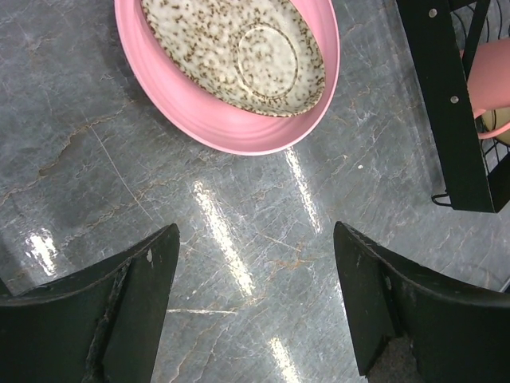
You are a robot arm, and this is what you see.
Operator: Relative to my gripper, is the large pink plate seen at (225, 128) on the left or the right?
Robot: Left, I think.
Operator: Relative to my gripper, is the dish rack seen at (475, 165) on the left or the right?
Robot: Right, I think.
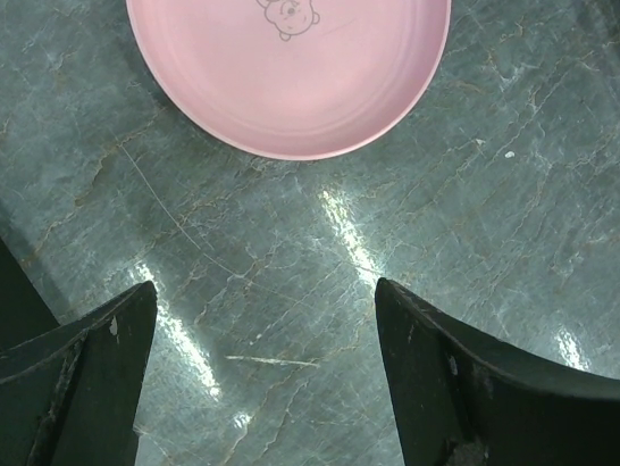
Operator: Relative to my gripper, is the large pink plate seen at (298, 60) on the left or the right?
Robot: Right, I think.
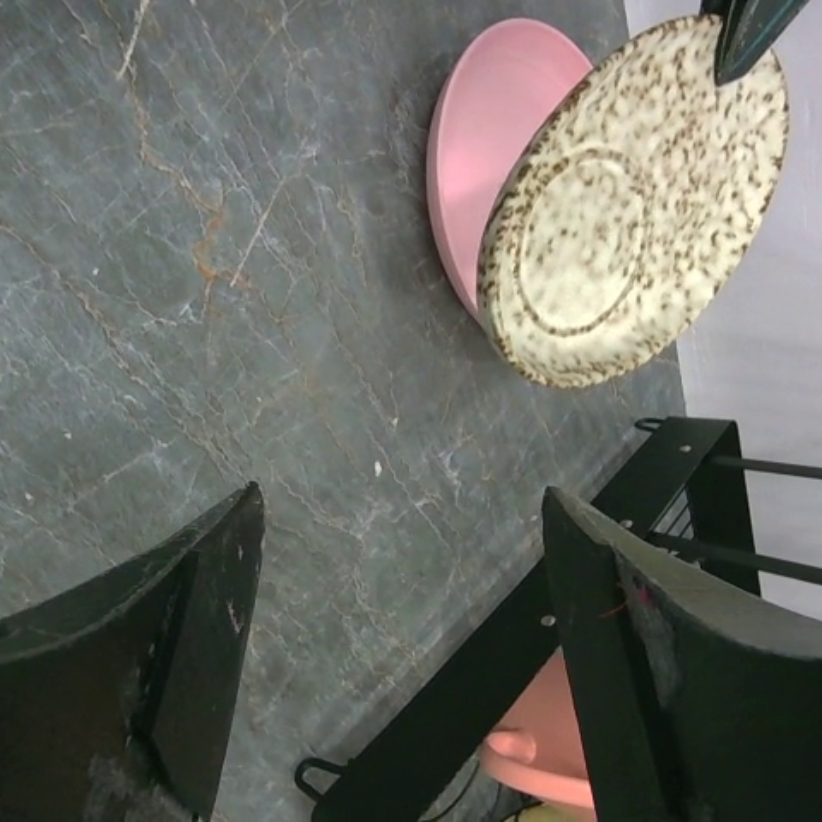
Operator: Relative to my gripper, is the speckled grey-beige plate seen at (629, 209) on the left or the right?
Robot: Right, I think.
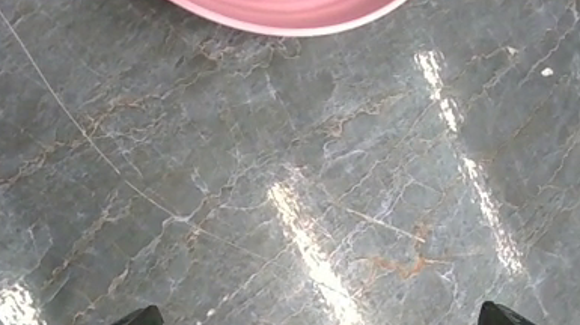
Operator: Relative to my gripper, is the large pink plate seen at (246, 3) on the left or the right?
Robot: Left, I think.
